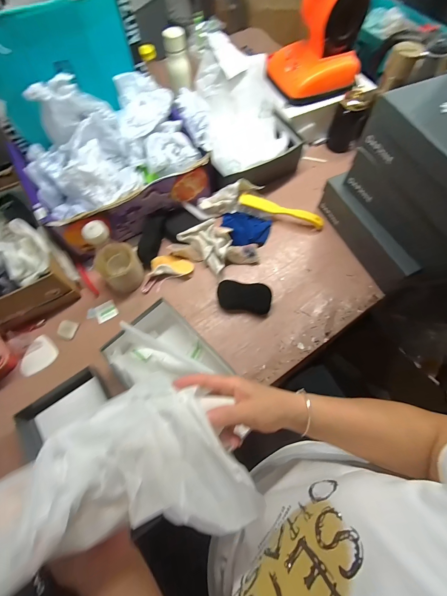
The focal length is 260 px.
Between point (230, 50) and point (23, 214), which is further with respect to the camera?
point (230, 50)

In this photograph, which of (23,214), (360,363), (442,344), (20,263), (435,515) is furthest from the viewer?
(360,363)

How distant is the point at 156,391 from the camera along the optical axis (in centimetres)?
29.9

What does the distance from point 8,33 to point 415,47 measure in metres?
0.88

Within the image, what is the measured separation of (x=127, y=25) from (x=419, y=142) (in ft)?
2.13

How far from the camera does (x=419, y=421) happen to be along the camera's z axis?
0.32 metres

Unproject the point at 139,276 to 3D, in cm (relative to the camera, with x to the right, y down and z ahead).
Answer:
(-20.0, -5.2, 62.7)

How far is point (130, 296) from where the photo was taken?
63.0cm

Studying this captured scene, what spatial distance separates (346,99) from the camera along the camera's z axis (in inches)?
27.57

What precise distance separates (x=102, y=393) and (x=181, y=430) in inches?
12.05

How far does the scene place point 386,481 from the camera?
0.24m

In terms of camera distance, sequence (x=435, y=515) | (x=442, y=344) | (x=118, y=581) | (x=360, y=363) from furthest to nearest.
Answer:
(x=360, y=363) > (x=442, y=344) > (x=118, y=581) > (x=435, y=515)

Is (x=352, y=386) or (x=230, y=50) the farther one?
(x=352, y=386)

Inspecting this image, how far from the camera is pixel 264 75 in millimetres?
750

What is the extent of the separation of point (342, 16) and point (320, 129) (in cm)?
24.0

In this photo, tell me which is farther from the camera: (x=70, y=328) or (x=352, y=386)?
(x=352, y=386)

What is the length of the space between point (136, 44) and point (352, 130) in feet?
1.99

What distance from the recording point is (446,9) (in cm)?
84.2

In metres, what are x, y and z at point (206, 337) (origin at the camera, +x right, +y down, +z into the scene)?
(-0.038, 0.089, 0.596)

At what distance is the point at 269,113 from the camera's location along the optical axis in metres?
0.76

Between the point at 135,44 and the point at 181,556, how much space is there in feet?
3.34

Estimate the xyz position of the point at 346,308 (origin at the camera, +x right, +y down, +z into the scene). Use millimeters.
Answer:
(286, 23, 610)

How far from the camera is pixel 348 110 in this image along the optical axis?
28.30 inches
